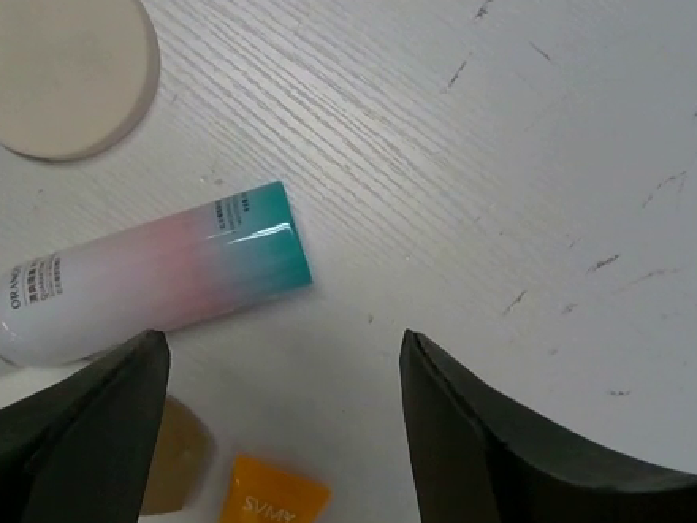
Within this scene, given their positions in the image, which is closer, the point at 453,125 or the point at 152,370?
the point at 152,370

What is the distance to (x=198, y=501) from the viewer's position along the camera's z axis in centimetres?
27.9

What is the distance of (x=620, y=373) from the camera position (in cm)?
28.8

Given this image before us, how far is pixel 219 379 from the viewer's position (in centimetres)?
27.6

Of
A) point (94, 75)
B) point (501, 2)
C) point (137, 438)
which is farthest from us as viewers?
point (501, 2)

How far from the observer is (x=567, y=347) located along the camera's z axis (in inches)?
11.26

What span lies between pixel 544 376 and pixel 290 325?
0.117 m

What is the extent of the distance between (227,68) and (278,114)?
30mm

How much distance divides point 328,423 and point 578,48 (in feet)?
0.655

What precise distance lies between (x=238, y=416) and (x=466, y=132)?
0.533ft

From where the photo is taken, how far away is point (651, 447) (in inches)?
11.46

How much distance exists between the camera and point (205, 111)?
0.270 m

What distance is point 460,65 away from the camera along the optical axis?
0.905 feet

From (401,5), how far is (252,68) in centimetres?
7.0

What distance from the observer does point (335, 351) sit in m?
0.279

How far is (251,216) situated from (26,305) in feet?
0.302

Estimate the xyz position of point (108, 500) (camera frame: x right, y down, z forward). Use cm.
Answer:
(-4.3, 4.2, 10.6)

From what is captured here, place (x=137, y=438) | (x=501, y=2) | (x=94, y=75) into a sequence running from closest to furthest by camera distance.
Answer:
(x=137, y=438) < (x=94, y=75) < (x=501, y=2)

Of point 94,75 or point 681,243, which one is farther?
point 681,243

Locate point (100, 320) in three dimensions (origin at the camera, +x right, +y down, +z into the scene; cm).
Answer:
(-9.5, 2.3, 23.1)

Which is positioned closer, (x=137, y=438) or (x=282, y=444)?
(x=137, y=438)

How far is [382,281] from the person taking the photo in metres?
0.279

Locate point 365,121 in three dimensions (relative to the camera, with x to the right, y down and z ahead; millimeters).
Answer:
(7, -61, 274)
